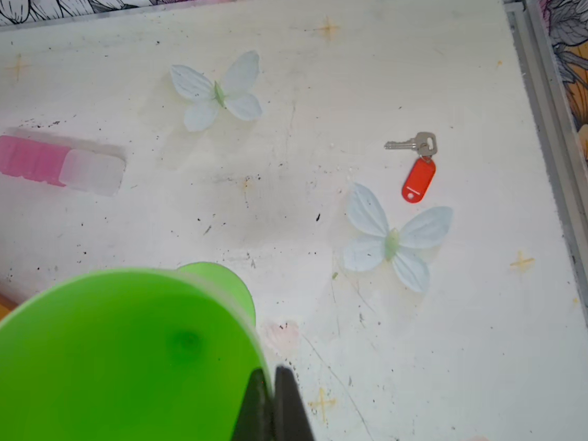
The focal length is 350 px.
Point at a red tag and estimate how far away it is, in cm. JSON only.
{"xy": [422, 174], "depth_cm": 35.9}
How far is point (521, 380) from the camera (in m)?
0.32
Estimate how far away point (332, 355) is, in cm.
33.2
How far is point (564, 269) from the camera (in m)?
0.33
